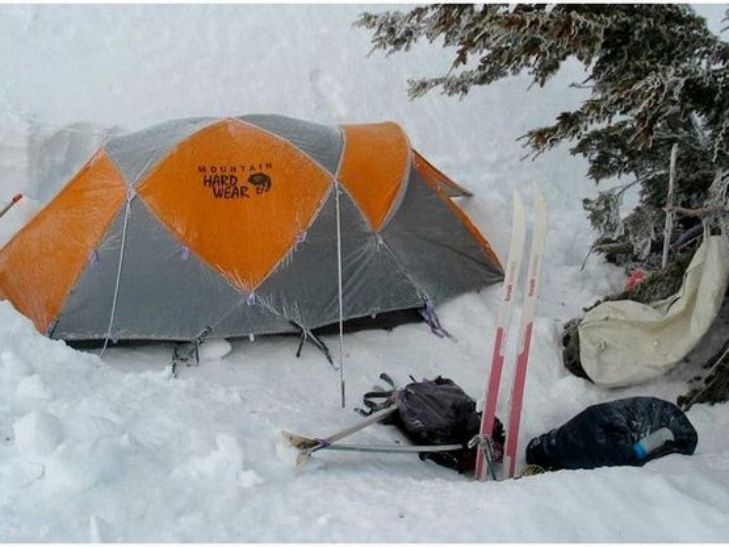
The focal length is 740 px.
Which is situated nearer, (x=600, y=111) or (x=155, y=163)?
(x=600, y=111)

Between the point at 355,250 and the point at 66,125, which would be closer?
the point at 355,250

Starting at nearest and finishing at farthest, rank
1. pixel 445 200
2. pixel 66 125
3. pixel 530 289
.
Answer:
pixel 530 289 → pixel 445 200 → pixel 66 125

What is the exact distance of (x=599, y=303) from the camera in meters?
6.37

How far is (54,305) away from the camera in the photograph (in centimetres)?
568

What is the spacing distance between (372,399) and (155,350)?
5.69 ft

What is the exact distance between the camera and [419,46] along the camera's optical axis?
11088 millimetres

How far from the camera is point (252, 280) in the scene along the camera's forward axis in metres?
5.83

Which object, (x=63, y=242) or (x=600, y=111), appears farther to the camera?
(x=63, y=242)

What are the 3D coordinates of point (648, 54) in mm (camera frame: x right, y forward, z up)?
(1938, 5109, 1494)

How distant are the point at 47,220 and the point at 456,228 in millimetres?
3460

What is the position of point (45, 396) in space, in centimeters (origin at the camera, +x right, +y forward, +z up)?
(-166, 385, -64)

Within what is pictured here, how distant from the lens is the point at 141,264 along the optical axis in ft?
18.9

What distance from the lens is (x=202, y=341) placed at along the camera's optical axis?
18.7 feet

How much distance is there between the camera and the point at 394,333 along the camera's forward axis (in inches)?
248

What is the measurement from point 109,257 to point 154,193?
0.60 m

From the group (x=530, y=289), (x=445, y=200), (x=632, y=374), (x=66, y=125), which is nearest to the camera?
(x=530, y=289)

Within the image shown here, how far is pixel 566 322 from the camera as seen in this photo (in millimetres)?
6254

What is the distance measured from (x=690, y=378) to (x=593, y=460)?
1.64 m

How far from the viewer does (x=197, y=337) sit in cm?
565

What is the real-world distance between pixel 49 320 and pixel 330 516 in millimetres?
3333

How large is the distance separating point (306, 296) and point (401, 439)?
5.05ft

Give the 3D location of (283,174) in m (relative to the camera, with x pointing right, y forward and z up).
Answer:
(-0.66, 6.02, 0.80)
